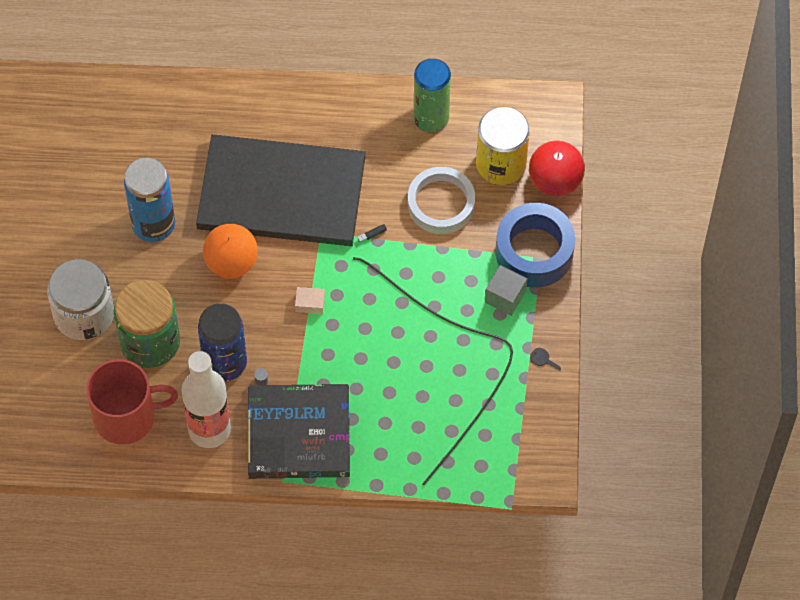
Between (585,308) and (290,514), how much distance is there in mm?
608

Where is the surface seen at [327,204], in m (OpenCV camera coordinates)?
(-0.105, -0.138, 4.111)

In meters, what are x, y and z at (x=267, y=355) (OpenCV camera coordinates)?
(-0.188, 0.079, 4.032)

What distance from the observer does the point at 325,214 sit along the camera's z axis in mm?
4104

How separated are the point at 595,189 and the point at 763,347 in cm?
106.2

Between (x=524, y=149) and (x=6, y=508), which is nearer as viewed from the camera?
(x=524, y=149)

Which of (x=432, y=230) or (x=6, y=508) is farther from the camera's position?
(x=6, y=508)

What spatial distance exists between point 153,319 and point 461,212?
49.1 cm

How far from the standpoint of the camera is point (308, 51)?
16.201ft

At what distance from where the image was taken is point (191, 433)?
395.1cm

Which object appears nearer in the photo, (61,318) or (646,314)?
(61,318)

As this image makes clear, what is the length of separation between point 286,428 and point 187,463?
147 millimetres

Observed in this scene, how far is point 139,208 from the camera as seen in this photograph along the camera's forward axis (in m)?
4.008

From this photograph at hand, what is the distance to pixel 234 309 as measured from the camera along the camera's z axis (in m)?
3.910

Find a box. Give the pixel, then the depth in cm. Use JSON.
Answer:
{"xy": [298, 431], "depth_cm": 395.6}

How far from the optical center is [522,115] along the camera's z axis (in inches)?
160.44

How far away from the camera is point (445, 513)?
4575 millimetres

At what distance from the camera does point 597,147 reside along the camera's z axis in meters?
4.860
